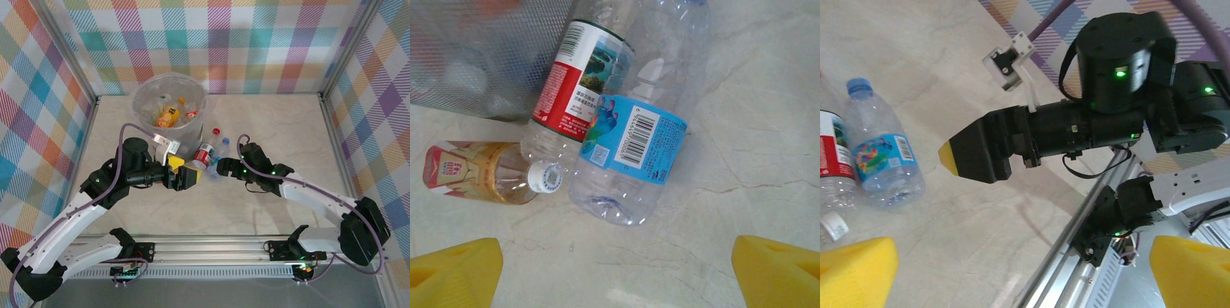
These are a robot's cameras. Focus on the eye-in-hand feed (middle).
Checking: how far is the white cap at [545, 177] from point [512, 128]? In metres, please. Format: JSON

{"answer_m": 0.132}

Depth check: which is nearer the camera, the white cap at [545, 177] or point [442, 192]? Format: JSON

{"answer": "white cap at [545, 177]"}

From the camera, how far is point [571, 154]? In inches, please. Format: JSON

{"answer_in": 8.4}

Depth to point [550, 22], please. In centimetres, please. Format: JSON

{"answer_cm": 22.5}

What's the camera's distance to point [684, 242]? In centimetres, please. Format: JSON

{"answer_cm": 19.9}

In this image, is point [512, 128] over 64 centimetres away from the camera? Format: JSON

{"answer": false}

